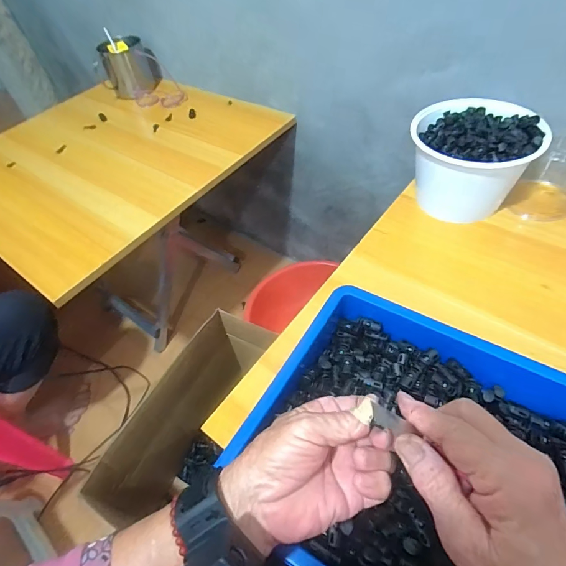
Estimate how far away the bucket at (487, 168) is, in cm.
56.1
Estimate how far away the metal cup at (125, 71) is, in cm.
96.5
